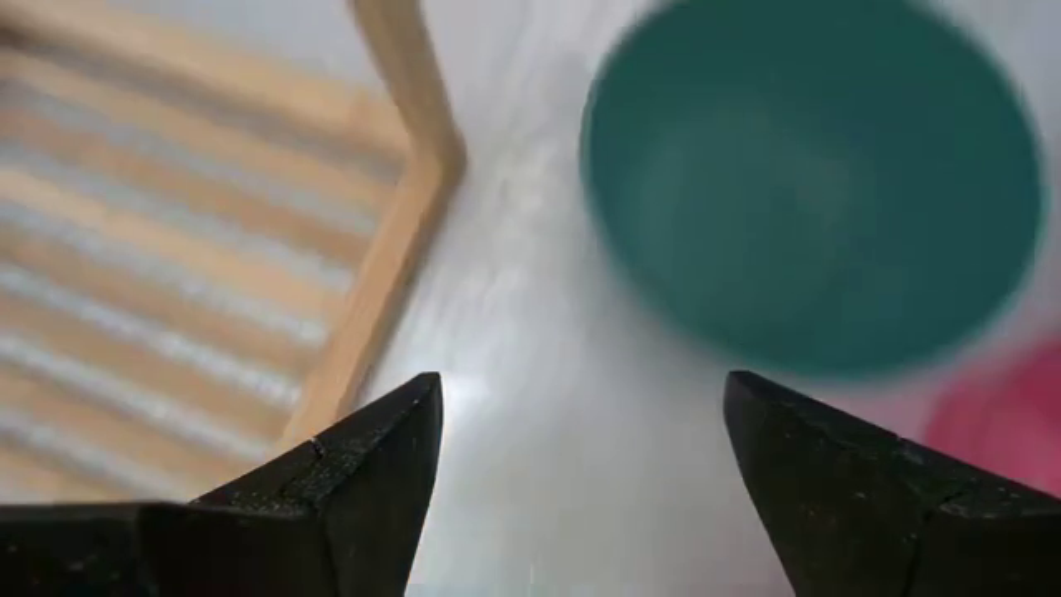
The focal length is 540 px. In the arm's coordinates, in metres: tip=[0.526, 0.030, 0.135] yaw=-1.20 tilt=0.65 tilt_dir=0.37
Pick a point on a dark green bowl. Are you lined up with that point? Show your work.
Dark green bowl: pixel (811, 183)
Going straight down, the gripper lands at: (561, 436)
Gap right in the image: about 0.119 m
Gap up in the image: about 0.114 m
Image right, in the arm's axes = (cos(yaw), sin(yaw)) = (cos(-1.20), sin(-1.20)) = (0.362, -0.932)
Image up, in the arm's axes = (-sin(yaw), cos(yaw)) = (0.932, 0.362)
Move = gap right * image right + gap up * image up = 0.119 * (0.362, -0.932) + 0.114 * (0.932, 0.362) = (0.149, -0.070) m
New position = tip + move = (0.526, 0.030) + (0.149, -0.070) = (0.675, -0.040) m
Distance to move = sqrt(0.149^2 + (-0.070)^2) = 0.165 m
Lined up (within 0.02 m)? 0.165 >= 0.02, so no
